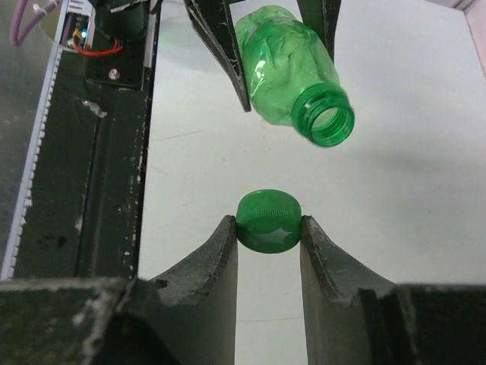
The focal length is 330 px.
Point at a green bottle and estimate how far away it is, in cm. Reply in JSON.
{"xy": [296, 93], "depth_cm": 17.6}
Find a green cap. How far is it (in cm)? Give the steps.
Location: (269, 212)
Edge pixels: (236, 221), (301, 221)
Size in pixels = 301 − 236 = 65 px
True size ≈ 2.6 cm
Distance = focal length × true size ÷ size in pixels = 330 × 2.6 ÷ 65 = 13.2 cm
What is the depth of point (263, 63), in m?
0.194
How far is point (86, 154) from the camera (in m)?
0.409
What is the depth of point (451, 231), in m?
0.557
